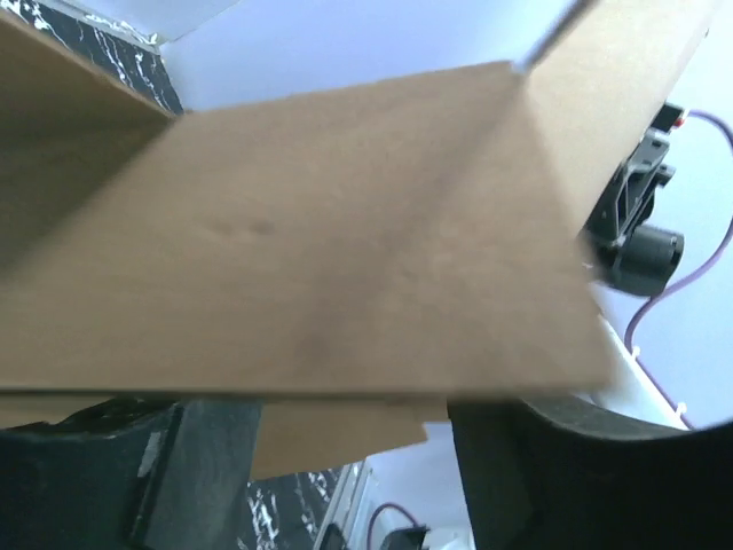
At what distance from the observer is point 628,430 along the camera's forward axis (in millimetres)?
64

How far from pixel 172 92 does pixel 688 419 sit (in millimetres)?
914

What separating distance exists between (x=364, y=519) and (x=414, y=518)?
0.143 m

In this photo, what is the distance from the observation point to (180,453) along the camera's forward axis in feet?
0.256

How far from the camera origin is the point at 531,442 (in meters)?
0.072

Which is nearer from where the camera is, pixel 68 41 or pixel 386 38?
pixel 68 41

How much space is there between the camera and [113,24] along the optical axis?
1.964ft

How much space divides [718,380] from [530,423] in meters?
0.758

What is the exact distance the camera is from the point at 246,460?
4.89 inches

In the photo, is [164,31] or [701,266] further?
[164,31]

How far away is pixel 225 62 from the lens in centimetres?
70.9

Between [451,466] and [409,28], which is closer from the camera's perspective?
[409,28]

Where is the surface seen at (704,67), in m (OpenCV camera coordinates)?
(0.447, -0.272, 0.572)

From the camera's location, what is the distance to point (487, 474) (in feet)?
0.319

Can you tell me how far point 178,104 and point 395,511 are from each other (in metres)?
0.790

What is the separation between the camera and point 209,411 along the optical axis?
9.3cm

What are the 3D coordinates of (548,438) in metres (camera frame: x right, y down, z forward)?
(0.028, 0.024, 0.066)

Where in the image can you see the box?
[344,229]
